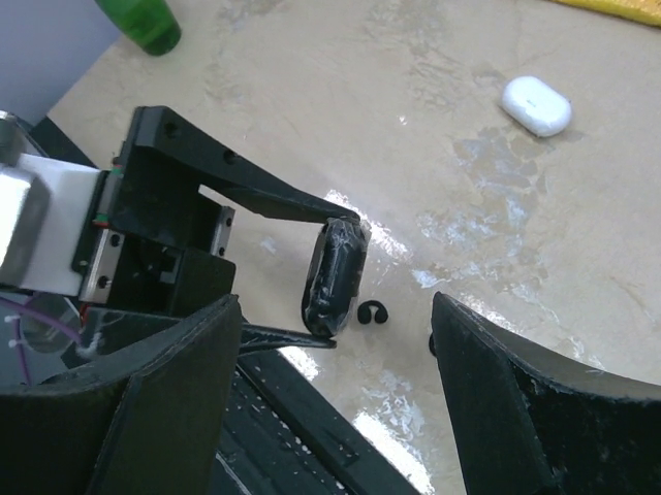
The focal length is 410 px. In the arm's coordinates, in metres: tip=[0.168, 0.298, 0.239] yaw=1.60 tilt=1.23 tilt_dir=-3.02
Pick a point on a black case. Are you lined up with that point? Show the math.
Black case: at (336, 273)
Where the gripper would land, going straight down: (402, 358)
Error right in the picture ≈ -0.014 m
Error up in the picture ≈ 0.028 m
Picture right, in the arm's axes = (cos(yaw), sin(yaw)) = (cos(1.60), sin(1.60)) = (-0.029, 1.000)
Picture up, in the arm's axes = (-sin(yaw), cos(yaw)) = (-1.000, -0.029)
Move = error right × picture right + error up × picture up = -0.014 × (-0.029, 1.000) + 0.028 × (-1.000, -0.029) = (-0.028, -0.015) m
New position = tip + move = (0.168, 0.298) + (-0.028, -0.015) = (0.140, 0.283) m
Length of the move = √((-0.028)² + (-0.015)²) = 0.032 m
Lined up (within 0.02 m)? 0.032 ≥ 0.02, so no
